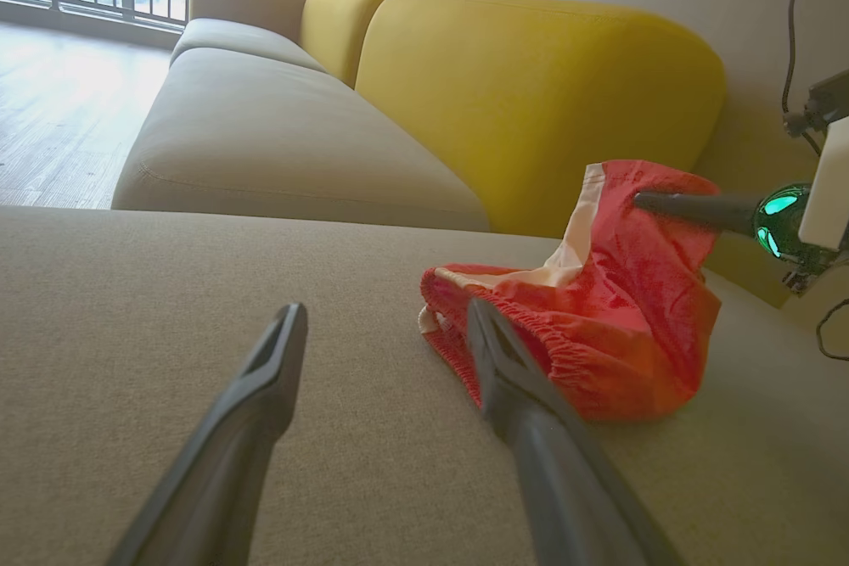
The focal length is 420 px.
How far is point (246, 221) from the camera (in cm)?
38.7
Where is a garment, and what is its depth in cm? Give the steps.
Position in the image: (612, 310)
Edges: (421, 290), (708, 290)
Size in the image = 708 − 421 = 287 px
Physical size ≈ 17.8 cm
Depth = focal length × physical size / size in the image = 420 × 17.8 / 287 = 26.0 cm
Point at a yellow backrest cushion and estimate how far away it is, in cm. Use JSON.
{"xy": [340, 4], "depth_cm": 171.6}
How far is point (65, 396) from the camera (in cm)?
18.4
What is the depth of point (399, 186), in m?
0.66
